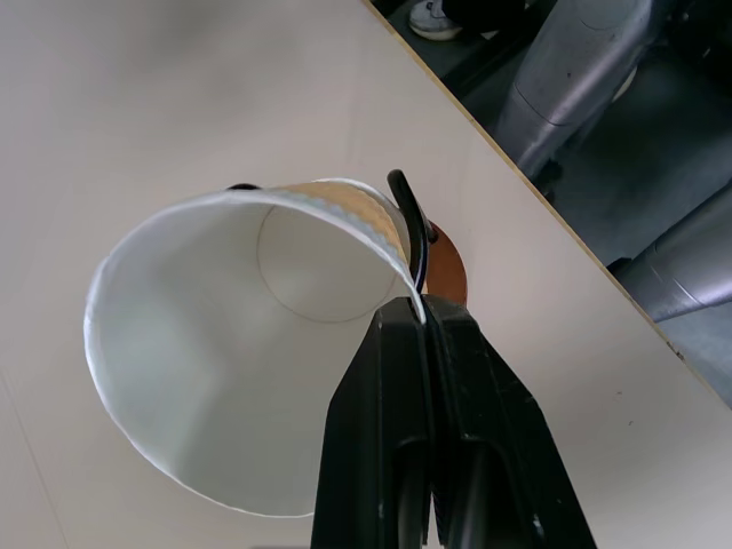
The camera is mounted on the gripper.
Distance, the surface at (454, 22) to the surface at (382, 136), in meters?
0.718 m
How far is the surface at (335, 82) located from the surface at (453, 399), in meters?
0.301 m
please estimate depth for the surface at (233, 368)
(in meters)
0.128 m
